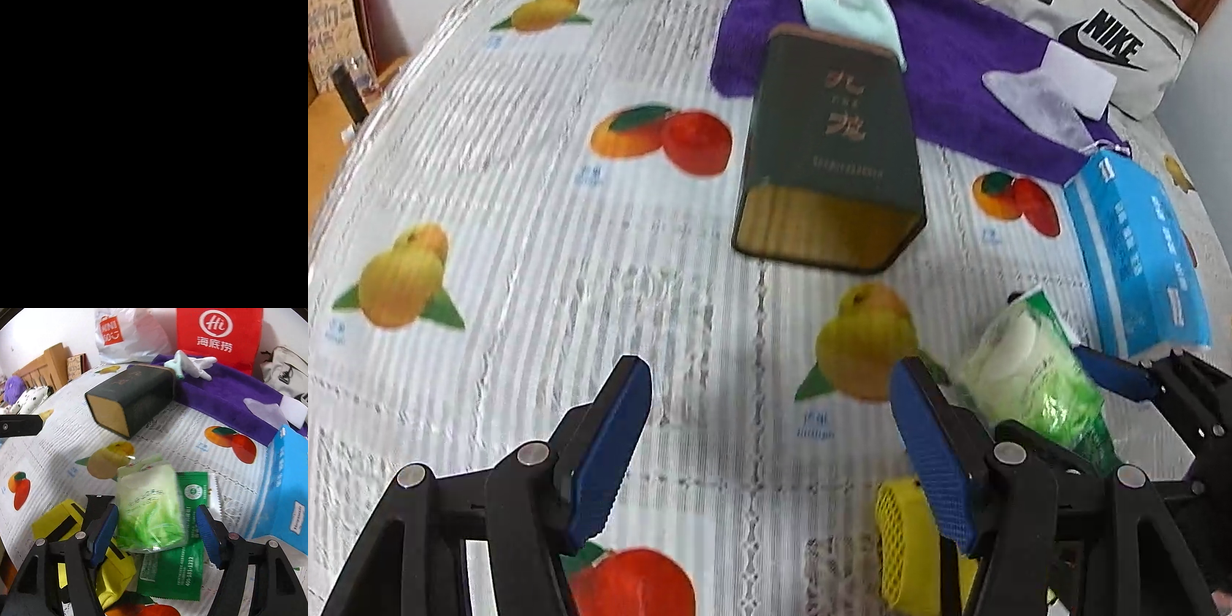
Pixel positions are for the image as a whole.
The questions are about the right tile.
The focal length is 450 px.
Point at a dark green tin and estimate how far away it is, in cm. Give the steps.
Pixel: (830, 152)
Opposite edges: (746, 137), (919, 164)
Size in the image = sqrt((919 - 746)^2 + (164 - 137)^2) = 175 px
True size: about 7.9 cm
Distance = focal length * true size / size in the image = 450 * 7.9 / 175 = 20.3 cm
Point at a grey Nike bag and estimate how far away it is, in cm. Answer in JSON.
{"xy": [1086, 27], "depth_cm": 37.0}
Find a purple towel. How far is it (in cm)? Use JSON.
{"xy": [969, 71], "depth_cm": 35.9}
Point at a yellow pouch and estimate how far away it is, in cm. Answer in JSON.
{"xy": [907, 553], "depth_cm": 14.1}
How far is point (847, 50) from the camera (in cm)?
22.9
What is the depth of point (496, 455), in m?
0.15
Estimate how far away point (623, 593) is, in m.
0.14
